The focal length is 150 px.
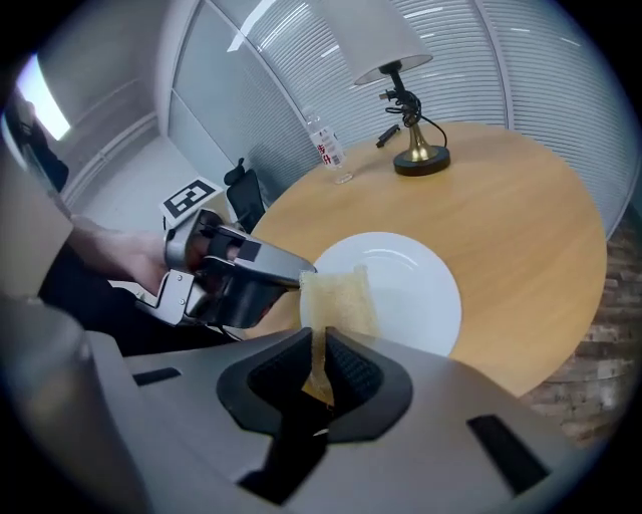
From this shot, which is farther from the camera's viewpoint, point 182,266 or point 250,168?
point 250,168

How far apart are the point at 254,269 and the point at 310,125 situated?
0.403 meters

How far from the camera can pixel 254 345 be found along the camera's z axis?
0.227 feet

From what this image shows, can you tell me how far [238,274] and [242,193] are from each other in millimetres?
1503

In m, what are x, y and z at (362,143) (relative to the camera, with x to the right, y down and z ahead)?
(0.229, -0.610, 0.698)

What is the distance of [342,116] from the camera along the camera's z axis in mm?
705

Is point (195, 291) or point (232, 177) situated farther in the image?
point (232, 177)

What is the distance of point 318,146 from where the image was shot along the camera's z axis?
1.172 feet

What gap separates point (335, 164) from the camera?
15.13 inches

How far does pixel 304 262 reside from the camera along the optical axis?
141 millimetres

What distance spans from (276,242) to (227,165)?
186.6 cm

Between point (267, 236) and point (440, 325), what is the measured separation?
1.512 feet

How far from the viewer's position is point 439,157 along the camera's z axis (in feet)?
0.756

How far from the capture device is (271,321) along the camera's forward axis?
22.4 centimetres

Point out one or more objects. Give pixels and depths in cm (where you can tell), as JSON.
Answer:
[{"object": "thin yellow sponge", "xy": [339, 298]}, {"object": "plate", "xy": [411, 292], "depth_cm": 13.6}]

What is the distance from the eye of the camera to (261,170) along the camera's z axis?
1.408 m

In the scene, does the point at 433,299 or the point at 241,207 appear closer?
the point at 433,299

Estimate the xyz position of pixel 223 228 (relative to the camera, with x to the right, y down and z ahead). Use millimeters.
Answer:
(-91, -25, 126)
